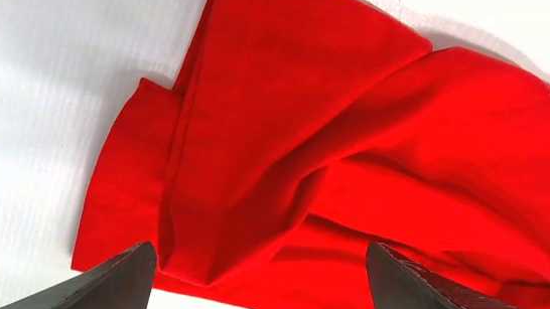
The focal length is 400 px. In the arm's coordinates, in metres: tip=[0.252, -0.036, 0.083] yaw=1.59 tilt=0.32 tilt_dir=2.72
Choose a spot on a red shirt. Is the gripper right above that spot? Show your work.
Red shirt: at (341, 138)
Spot straight below the gripper: (243, 171)
Gap right in the picture ≈ 0.047 m
Gap up in the picture ≈ 0.017 m
Picture right, in the arm's axes = (cos(yaw), sin(yaw)) = (cos(1.59), sin(1.59)) = (-0.019, 1.000)
Picture up, in the arm's axes = (-sin(yaw), cos(yaw)) = (-1.000, -0.019)
Move = gap right × picture right + gap up × picture up = 0.047 × (-0.019, 1.000) + 0.017 × (-1.000, -0.019) = (-0.018, 0.047) m
Goal = tip + move = (0.252, -0.036) + (-0.018, 0.047) = (0.234, 0.011) m
Distance to move = √((-0.018)² + 0.047²) = 0.050 m
Lined up (within 0.02 m)? 0.050 ≥ 0.02, so no
